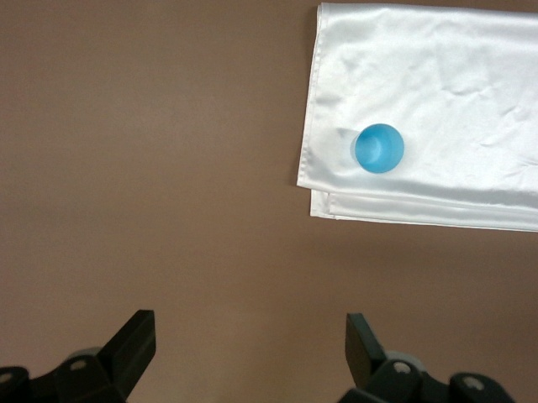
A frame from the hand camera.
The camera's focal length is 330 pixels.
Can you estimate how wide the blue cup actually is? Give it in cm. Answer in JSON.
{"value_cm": 7.4}

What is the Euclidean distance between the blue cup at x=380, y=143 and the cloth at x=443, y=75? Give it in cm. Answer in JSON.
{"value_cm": 18.2}

